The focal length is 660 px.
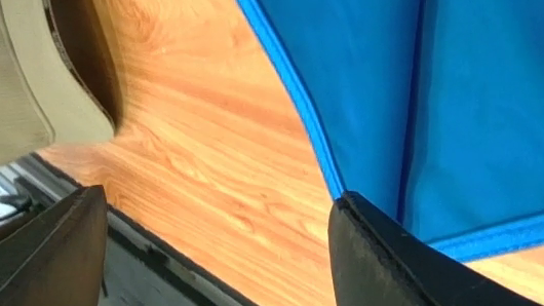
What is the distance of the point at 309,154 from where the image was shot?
274 millimetres

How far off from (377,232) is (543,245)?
109 millimetres

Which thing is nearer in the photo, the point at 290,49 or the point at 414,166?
the point at 414,166

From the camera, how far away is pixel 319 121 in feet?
0.82

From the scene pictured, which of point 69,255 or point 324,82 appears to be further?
point 324,82

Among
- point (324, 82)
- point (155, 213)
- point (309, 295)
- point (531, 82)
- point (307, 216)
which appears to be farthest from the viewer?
point (155, 213)

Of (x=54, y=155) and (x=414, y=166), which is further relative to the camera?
(x=54, y=155)

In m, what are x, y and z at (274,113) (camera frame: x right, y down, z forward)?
(0.001, -0.017, 0.282)

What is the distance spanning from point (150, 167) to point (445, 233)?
9.11 inches

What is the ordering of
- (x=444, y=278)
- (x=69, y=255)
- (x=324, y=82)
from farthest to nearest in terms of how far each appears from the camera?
1. (x=324, y=82)
2. (x=69, y=255)
3. (x=444, y=278)

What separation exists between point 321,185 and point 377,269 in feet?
0.57

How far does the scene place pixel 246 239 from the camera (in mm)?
352

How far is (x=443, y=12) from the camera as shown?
19.1 centimetres

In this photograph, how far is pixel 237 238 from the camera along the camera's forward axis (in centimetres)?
36.0

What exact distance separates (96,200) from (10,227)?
1.792 feet

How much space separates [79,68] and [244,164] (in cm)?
18.2

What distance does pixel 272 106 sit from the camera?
281mm

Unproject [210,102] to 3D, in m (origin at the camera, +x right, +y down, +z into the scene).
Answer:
(-0.030, -0.025, 0.321)

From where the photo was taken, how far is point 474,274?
9.6cm

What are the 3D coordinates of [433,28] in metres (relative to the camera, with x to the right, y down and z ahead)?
(0.047, -0.037, 0.196)

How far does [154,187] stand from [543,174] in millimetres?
282

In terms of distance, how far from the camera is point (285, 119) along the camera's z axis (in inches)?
10.92

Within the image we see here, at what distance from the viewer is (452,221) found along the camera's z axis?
0.738ft
